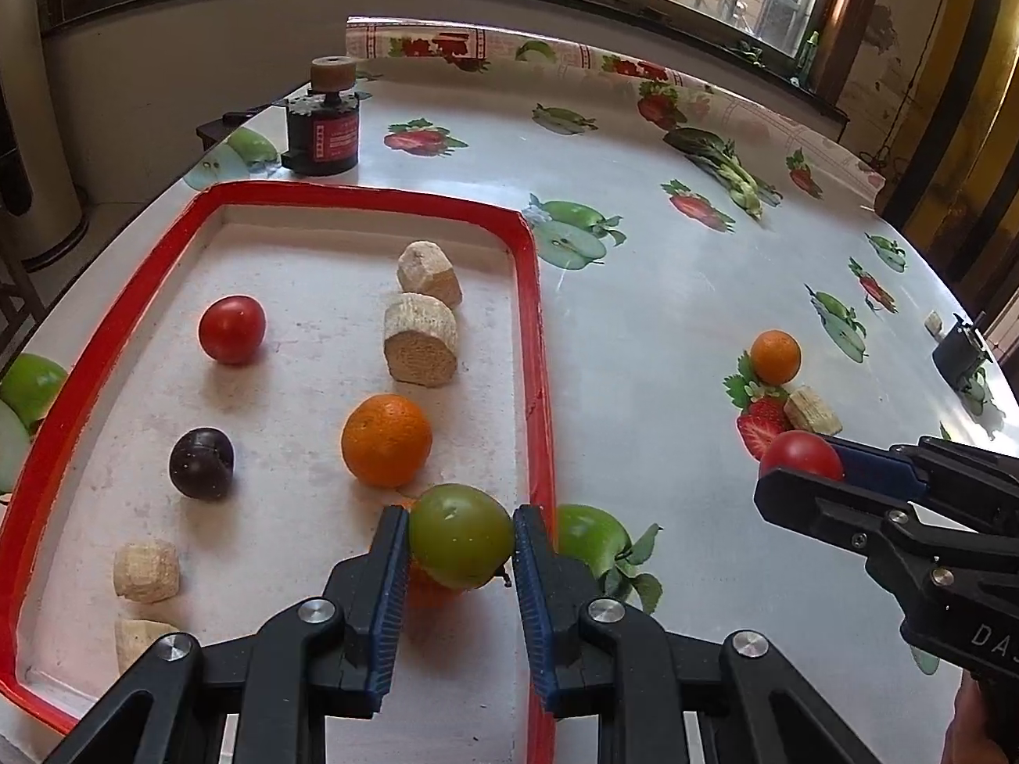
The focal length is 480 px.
estimated width of the green tomato at pixel (459,529) - 0.026m
proximity winner the red-rimmed tray at pixel (263,236) vs the red tomato at pixel (229,331) - the red tomato
the green tomato at pixel (459,529) z-depth - 0.111m
distance between the green tomato at pixel (459,529) and the red-rimmed tray at pixel (263,236) - 0.244m
